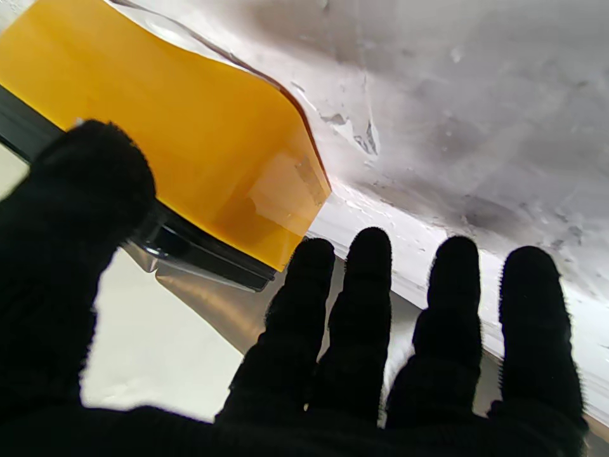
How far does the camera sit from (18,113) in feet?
0.53

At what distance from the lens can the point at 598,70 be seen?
5.6cm

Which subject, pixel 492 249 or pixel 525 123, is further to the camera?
pixel 492 249

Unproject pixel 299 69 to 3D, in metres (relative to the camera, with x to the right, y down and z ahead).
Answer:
(-0.002, -0.054, 0.120)

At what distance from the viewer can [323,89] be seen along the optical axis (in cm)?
12.0

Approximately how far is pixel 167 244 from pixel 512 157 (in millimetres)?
116

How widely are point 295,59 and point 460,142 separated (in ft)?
0.20

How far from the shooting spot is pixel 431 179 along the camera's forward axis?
0.13 m

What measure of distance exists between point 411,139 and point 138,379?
526mm

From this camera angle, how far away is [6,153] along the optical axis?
0.71m

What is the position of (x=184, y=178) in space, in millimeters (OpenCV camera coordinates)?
(-43, -18, 129)

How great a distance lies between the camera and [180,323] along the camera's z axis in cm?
51.6

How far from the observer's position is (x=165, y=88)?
14.2cm

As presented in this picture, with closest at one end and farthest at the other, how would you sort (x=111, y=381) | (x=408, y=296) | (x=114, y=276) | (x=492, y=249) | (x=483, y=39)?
(x=483, y=39)
(x=492, y=249)
(x=408, y=296)
(x=111, y=381)
(x=114, y=276)

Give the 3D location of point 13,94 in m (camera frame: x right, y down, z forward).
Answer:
(-0.127, -0.058, 0.160)

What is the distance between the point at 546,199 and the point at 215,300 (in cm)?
47.6

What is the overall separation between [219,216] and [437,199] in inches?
3.36

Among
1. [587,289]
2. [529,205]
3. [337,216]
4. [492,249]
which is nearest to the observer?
[529,205]

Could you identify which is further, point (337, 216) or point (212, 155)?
point (337, 216)

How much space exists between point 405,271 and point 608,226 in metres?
0.21

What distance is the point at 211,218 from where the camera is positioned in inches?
5.11

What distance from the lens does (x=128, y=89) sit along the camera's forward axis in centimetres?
14.5

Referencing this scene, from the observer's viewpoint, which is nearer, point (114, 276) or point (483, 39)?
point (483, 39)
